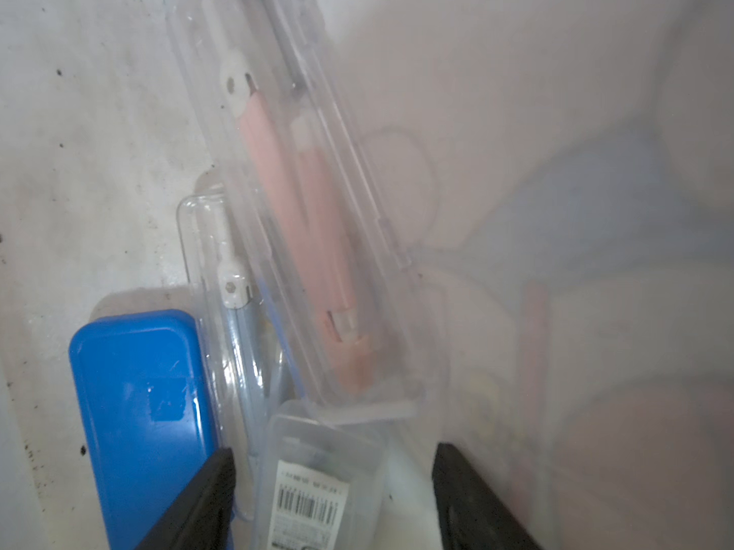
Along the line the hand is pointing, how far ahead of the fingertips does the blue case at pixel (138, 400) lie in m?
0.039 m
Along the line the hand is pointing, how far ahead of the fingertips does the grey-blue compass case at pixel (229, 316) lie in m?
0.051 m
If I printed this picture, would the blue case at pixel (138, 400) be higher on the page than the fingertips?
yes
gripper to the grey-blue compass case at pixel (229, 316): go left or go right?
left
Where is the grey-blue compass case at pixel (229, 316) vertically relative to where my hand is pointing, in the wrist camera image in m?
0.016 m up
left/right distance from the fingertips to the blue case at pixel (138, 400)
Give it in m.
0.075 m left
